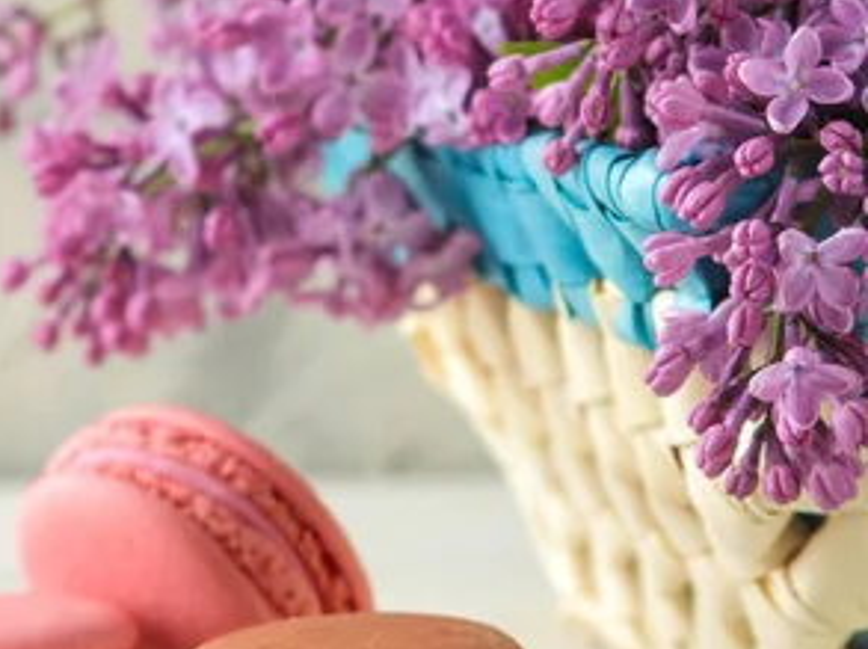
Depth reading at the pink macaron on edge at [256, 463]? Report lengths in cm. 47 cm
